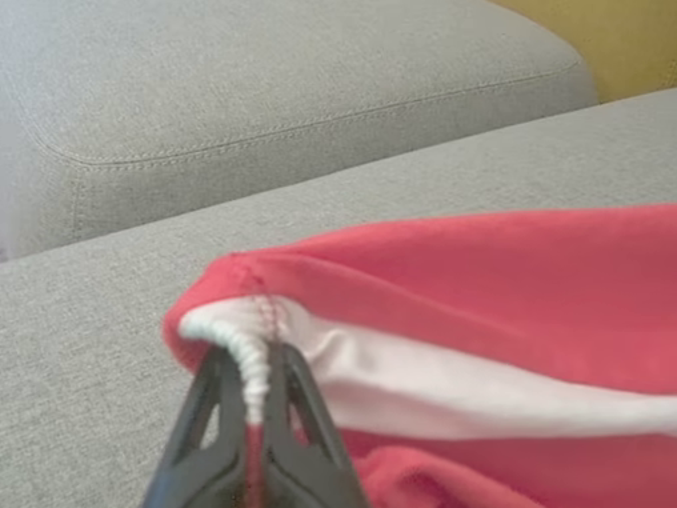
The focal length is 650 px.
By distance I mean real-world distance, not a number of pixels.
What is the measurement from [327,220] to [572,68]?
451 millimetres

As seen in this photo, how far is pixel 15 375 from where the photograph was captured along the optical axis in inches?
8.80

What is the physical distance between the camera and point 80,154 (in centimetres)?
46.6

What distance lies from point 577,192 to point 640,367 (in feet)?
0.698

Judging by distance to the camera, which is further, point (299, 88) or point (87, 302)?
point (299, 88)

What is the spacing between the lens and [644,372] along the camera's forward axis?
0.158 metres

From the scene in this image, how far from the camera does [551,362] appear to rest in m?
0.144

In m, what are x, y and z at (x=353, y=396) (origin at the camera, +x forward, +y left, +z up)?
(0.114, -0.003, -0.025)

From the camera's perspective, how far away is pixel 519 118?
24.68 inches

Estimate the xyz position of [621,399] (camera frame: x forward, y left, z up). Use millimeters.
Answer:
(138, -57, -30)

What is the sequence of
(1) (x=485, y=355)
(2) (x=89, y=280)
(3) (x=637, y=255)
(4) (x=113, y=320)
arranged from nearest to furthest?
(1) (x=485, y=355) < (3) (x=637, y=255) < (4) (x=113, y=320) < (2) (x=89, y=280)

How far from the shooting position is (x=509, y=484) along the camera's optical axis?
130mm

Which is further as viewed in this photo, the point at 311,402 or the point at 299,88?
the point at 299,88

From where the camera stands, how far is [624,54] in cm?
71.6

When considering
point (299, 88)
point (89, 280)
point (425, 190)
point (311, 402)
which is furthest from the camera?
point (299, 88)

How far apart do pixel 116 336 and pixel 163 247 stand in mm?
73

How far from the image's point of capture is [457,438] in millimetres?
122

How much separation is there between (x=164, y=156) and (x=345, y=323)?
384mm

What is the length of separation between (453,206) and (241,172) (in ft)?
0.676

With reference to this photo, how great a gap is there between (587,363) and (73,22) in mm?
621

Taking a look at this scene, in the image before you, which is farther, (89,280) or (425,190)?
(425,190)

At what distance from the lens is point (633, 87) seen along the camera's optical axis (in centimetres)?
72.3

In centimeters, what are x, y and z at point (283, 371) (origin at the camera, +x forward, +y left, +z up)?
(9.4, 0.8, -1.7)
